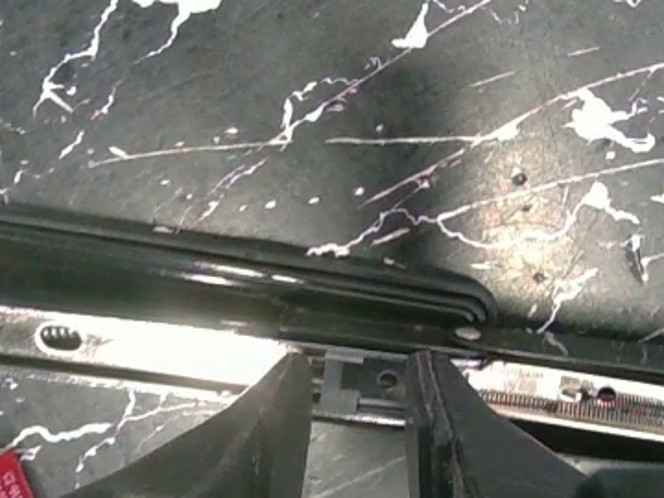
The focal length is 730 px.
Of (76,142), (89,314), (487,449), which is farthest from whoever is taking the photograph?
(76,142)

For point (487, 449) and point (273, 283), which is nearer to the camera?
point (487, 449)

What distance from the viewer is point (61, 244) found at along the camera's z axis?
185mm

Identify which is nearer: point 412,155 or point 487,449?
point 487,449

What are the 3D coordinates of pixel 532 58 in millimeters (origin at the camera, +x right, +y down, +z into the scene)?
(47, -44, 168)

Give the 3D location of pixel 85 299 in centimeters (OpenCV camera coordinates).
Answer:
(-5.9, 1.2, 18.0)

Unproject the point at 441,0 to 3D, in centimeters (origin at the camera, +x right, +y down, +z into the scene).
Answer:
(2.5, -5.7, 16.8)

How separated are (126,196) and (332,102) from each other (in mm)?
56

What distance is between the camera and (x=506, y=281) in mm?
177

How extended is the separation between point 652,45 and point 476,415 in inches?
4.27

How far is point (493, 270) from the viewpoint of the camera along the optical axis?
17.7 centimetres

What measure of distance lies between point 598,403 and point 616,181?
0.174ft

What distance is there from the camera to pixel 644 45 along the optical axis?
6.47 inches

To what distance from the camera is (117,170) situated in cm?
18.3

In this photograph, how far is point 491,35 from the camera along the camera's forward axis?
0.17 m

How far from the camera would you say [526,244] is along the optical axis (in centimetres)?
17.5

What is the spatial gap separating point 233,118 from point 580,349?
0.325ft

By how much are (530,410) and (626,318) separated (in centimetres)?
3.7

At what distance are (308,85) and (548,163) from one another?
6.0 cm

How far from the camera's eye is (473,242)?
0.18 m

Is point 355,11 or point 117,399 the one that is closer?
point 355,11

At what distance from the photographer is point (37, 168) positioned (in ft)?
0.61

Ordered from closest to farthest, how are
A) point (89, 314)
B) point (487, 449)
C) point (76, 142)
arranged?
1. point (487, 449)
2. point (89, 314)
3. point (76, 142)
